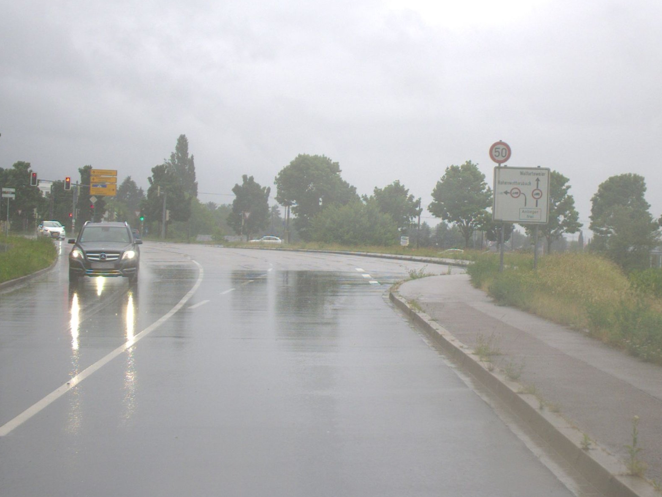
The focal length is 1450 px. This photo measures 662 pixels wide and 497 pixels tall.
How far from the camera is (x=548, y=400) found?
12.2 metres

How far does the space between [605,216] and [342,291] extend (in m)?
7.35

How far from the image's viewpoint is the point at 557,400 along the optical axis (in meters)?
12.4

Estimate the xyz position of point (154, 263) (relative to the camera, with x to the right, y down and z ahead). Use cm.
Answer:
(-479, 41, 3935)

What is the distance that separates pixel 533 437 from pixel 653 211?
28541 mm

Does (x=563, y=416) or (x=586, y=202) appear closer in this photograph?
(x=563, y=416)

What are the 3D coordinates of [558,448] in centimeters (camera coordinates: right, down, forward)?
(163, 142, 1034)

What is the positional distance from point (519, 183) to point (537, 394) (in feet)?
89.1

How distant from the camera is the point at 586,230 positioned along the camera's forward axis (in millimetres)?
38753

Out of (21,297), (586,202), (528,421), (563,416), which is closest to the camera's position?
(563,416)

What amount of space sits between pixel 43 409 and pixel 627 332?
8503 mm

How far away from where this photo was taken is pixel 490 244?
39.1 meters

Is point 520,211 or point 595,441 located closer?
point 595,441

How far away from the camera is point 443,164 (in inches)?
1549

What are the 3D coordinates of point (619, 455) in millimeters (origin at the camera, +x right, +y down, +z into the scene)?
(1849, 1317, 9271)

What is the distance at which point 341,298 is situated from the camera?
129ft

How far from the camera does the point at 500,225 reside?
3918 cm

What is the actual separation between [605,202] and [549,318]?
15790 mm

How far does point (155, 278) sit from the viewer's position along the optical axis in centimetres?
4152

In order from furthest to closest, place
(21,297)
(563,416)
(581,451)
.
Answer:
(21,297) > (563,416) > (581,451)

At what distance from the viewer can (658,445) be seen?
9800mm

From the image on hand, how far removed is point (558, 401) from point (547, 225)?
1068 inches

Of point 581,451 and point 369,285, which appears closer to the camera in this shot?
point 581,451
